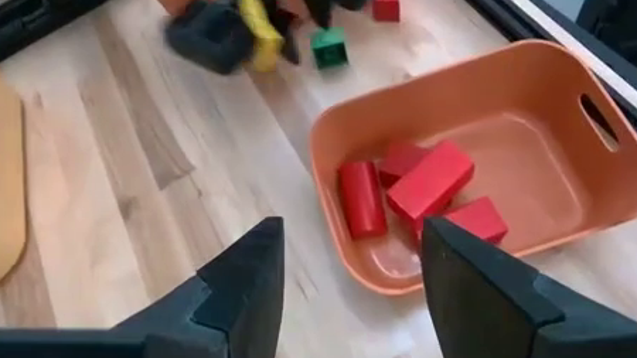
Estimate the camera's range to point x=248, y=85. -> About 47 centimeters.
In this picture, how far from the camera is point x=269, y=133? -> About 44 centimeters.
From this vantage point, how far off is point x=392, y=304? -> About 36 centimeters.
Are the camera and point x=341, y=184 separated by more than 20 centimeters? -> Yep.
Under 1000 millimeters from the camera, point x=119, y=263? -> Yep.
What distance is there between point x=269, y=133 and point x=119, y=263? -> About 18 centimeters.
